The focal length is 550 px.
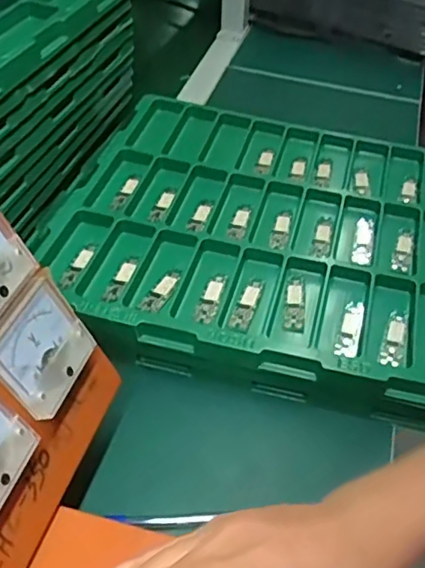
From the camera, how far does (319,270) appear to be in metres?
0.530

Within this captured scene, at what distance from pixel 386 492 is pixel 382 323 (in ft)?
0.872

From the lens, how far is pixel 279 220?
0.592 metres

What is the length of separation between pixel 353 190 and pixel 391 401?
28.3 centimetres

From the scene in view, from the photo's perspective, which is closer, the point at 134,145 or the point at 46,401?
the point at 46,401

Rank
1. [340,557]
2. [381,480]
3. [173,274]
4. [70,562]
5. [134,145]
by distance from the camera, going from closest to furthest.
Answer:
1. [340,557]
2. [381,480]
3. [70,562]
4. [173,274]
5. [134,145]

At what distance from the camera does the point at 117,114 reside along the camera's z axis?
77.9 centimetres

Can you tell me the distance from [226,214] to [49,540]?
373mm

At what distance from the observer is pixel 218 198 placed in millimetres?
609

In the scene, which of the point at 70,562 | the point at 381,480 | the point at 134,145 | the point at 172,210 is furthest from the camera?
the point at 134,145

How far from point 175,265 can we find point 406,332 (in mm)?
219

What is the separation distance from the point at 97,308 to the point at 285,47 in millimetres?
722

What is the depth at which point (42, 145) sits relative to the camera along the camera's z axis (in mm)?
607

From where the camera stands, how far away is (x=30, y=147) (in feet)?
1.920

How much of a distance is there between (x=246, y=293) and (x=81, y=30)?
0.323 m

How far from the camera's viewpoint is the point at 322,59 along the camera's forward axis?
3.304 ft

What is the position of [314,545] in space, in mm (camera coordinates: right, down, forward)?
(37, 96, 190)

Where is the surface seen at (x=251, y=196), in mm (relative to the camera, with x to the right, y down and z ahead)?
(43, -90, 618)

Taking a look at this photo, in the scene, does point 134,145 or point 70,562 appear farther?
point 134,145

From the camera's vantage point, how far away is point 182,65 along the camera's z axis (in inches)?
36.57

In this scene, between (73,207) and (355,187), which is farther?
(355,187)

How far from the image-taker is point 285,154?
27.02 inches

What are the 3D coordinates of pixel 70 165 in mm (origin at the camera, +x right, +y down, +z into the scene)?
(-155, -126, 663)
